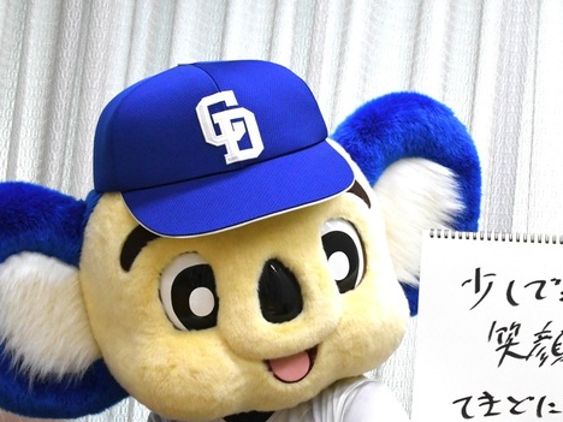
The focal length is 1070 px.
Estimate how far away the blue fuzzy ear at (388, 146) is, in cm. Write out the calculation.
Edge pixels: (332, 134), (481, 211)
True span ≈ 25.7 cm
Span in pixels = √((481 − 332)² + (211 − 134)²) = 168 px
Distance from the camera = focal length × true span / span in pixels = 1070 × 25.7 / 168 = 163.7 cm
